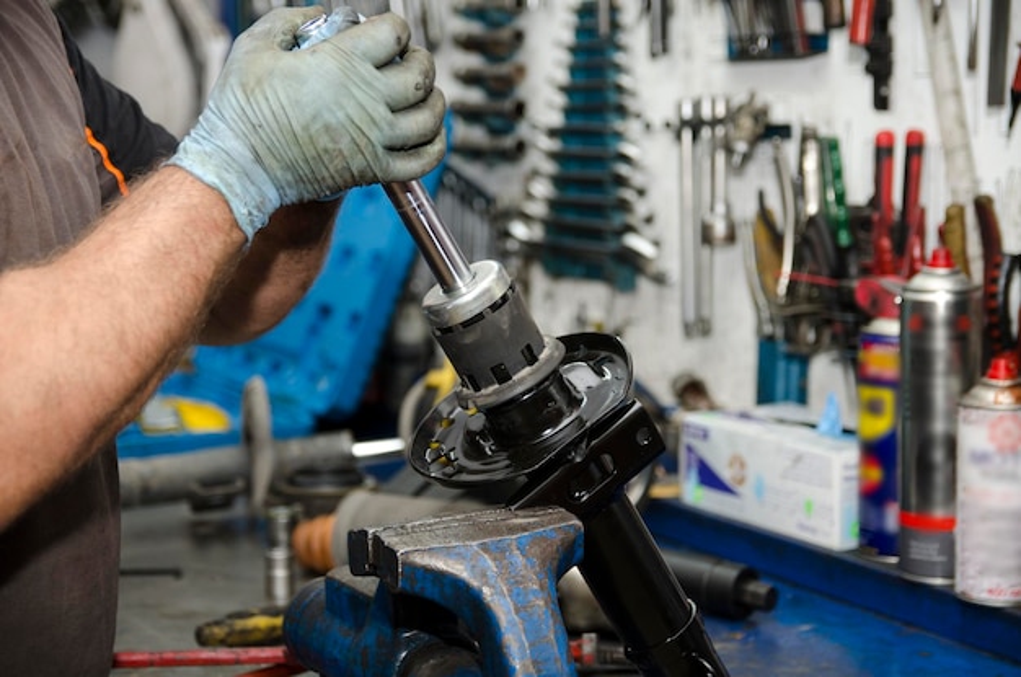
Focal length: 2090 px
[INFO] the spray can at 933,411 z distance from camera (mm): 1615
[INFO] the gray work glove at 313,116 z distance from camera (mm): 1184
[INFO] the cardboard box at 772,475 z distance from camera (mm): 1774
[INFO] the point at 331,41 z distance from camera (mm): 1196
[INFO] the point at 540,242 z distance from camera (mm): 2402
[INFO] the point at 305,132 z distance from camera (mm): 1186
